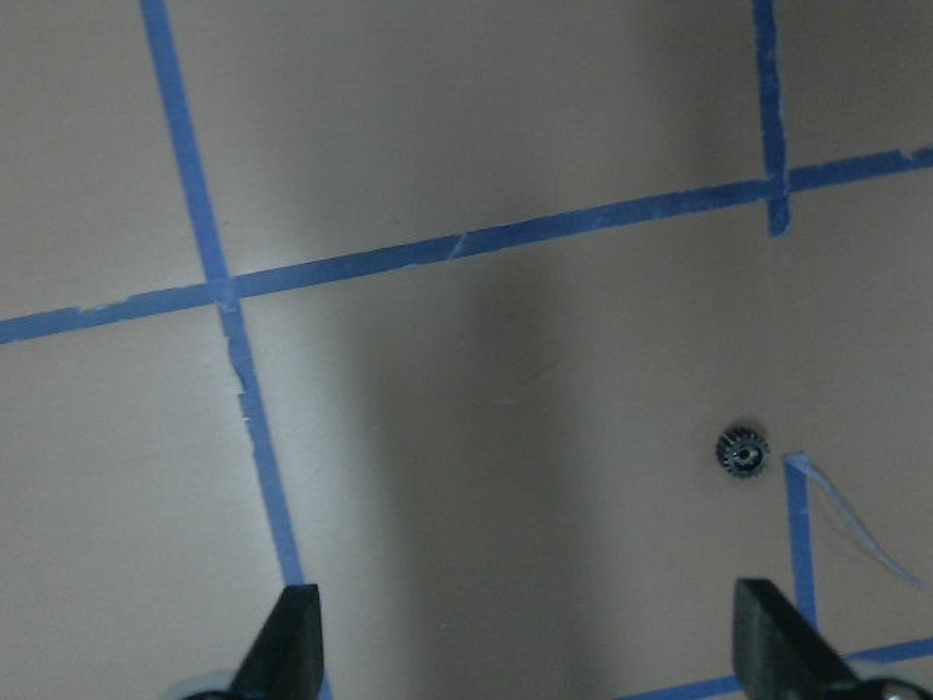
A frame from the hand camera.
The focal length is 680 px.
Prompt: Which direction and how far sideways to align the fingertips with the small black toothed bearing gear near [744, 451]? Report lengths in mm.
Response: right 113

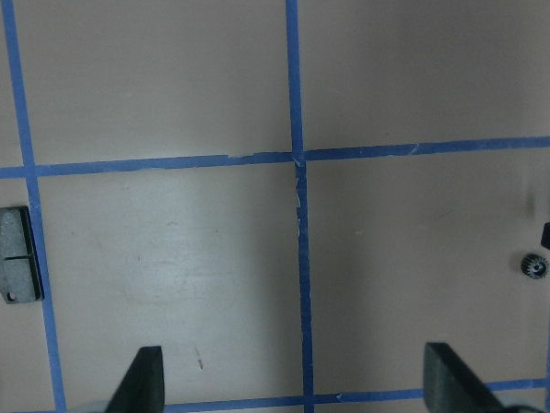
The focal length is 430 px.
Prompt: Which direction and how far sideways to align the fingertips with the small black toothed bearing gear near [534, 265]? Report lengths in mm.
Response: right 244

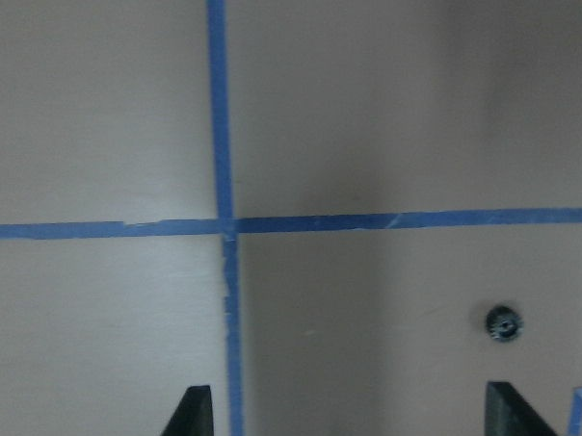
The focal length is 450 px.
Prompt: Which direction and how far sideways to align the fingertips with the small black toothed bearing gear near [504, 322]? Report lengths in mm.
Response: right 115

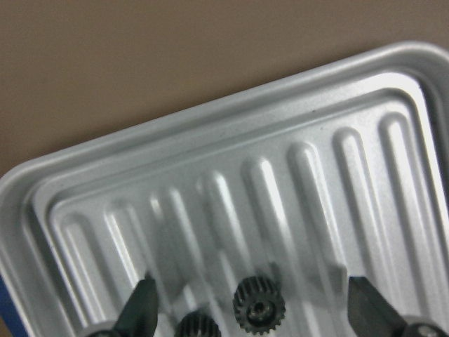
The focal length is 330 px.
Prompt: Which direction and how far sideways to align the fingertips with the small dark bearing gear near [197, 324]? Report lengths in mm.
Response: left 24

